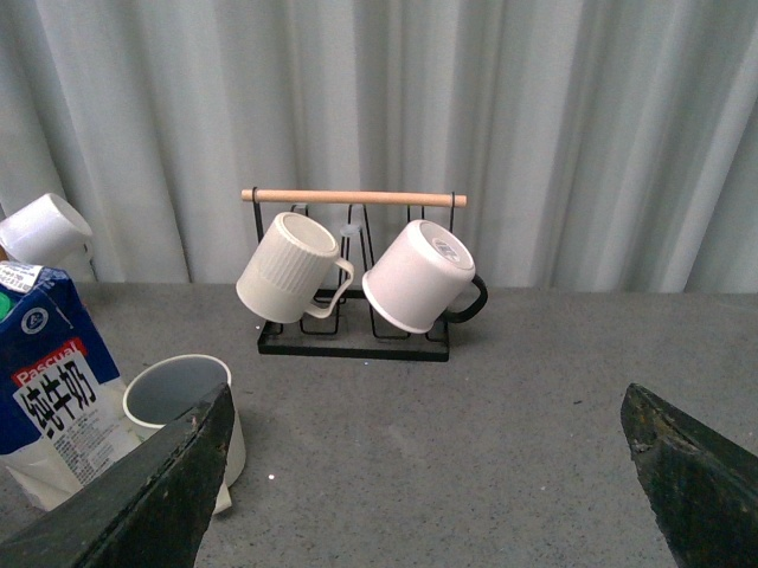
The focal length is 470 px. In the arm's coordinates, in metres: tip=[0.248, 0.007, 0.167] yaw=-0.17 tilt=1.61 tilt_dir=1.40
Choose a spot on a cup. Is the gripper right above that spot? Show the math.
Cup: at (290, 263)
Spot straight below the gripper: below the picture
Error right in the picture ≈ -0.102 m
Error up in the picture ≈ 0.355 m
Picture right, in the arm's axes = (cos(yaw), sin(yaw)) = (cos(-0.17), sin(-0.17)) = (0.986, -0.169)
Picture up, in the arm's axes = (-sin(yaw), cos(yaw)) = (0.169, 0.986)
Move = error right * picture right + error up * picture up = -0.102 * (0.986, -0.169) + 0.355 * (0.169, 0.986) = (-0.041, 0.367) m
Target = tip + move = (0.248, 0.007) + (-0.041, 0.367) = (0.207, 0.374) m
Length of the move = sqrt((-0.041)^2 + 0.367^2) = 0.369 m
Lined up (within 0.02 m)? 0.369 >= 0.02, so no
